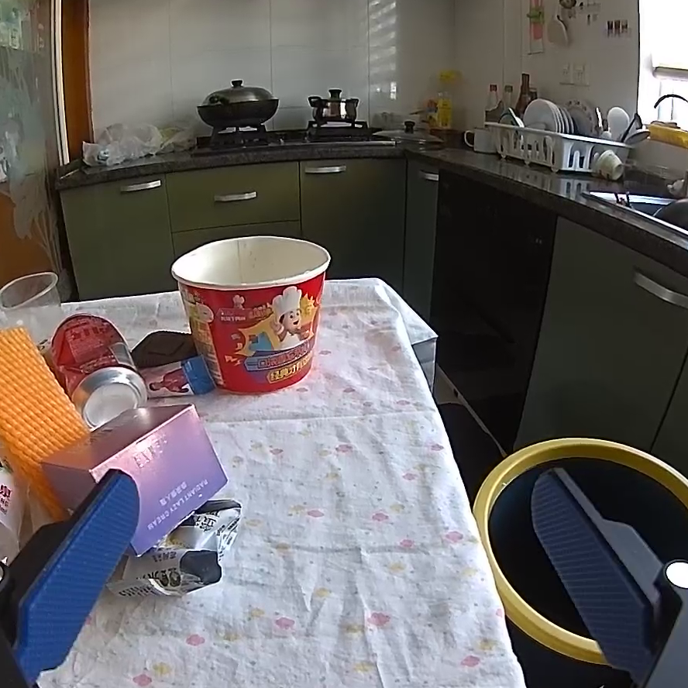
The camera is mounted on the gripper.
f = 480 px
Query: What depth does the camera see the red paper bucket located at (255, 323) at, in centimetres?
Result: 37 cm
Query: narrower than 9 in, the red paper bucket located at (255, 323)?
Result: yes
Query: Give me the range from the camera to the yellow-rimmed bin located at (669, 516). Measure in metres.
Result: 0.34 m
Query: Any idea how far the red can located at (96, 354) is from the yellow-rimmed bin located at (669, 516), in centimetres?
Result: 52 cm
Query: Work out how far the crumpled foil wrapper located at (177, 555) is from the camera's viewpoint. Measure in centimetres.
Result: 21 cm
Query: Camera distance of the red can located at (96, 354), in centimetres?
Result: 35 cm
